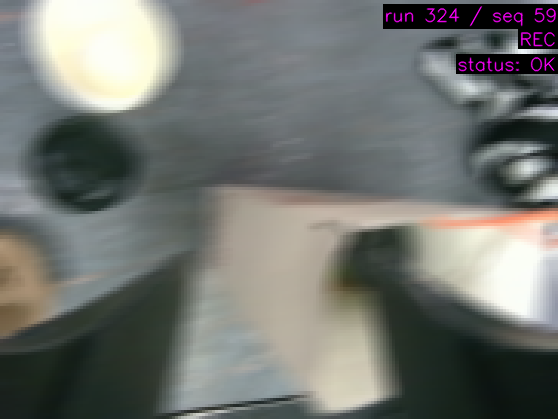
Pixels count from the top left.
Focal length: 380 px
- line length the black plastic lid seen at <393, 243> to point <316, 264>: 0.191 meters
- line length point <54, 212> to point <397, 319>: 0.384 meters
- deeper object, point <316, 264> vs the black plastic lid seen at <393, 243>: The black plastic lid seen at <393, 243>
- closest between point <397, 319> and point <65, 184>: Point <397, 319>
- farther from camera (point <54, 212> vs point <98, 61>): Point <54, 212>
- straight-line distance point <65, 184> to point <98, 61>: 0.135 meters
